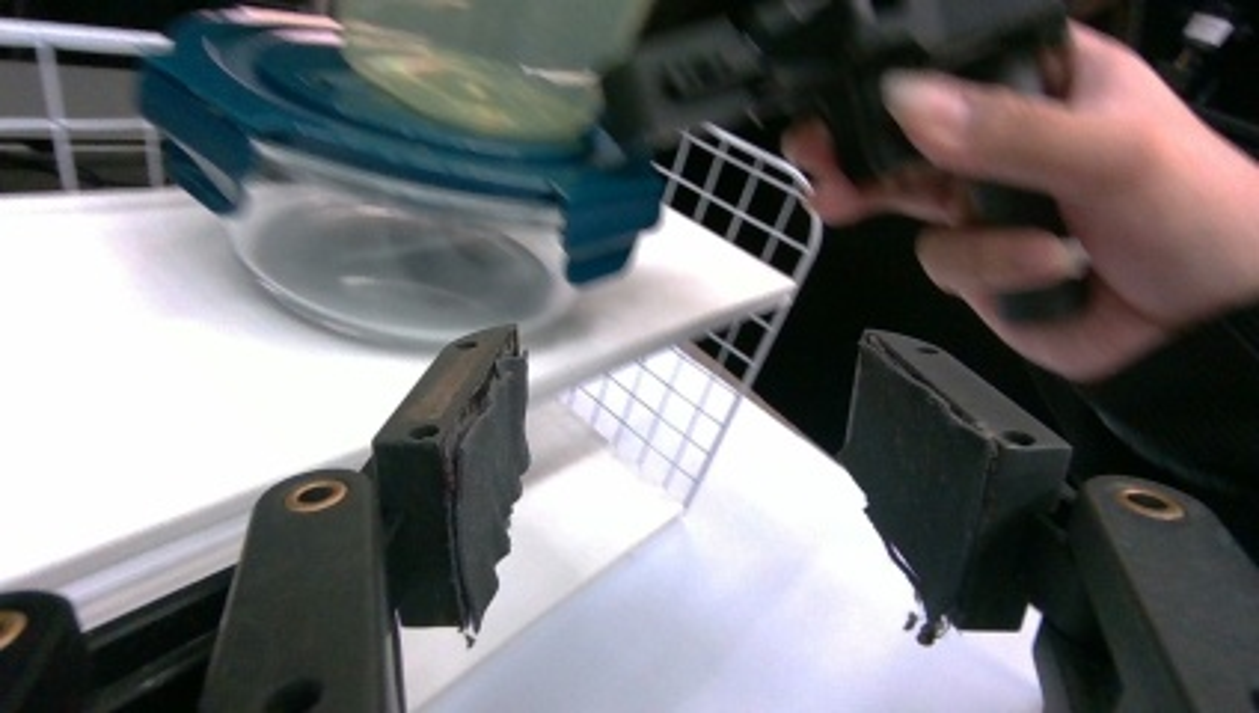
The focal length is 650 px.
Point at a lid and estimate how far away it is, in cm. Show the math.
Location: (250, 84)
Edges: (141, 94), (660, 194)
Size in the image = √((660 - 141)² + (194 - 94)²) = 529 px
Actual size ≈ 13.9 cm
Depth = focal length · actual size / size in the image = 650 · 13.9 / 529 = 17.1 cm
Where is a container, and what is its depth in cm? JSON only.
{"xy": [491, 63], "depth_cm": 17.4}
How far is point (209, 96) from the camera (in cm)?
15.3
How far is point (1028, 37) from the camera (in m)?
0.183
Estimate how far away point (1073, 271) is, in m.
0.205
